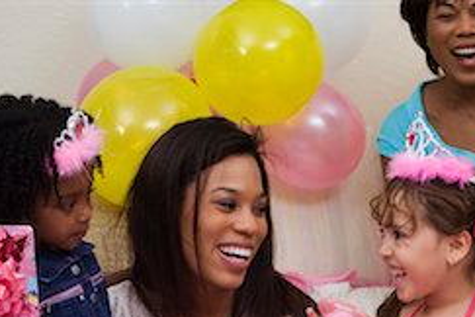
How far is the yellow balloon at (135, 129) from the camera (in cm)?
449.7
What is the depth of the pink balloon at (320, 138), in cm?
495.1
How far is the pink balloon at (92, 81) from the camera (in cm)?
510.5
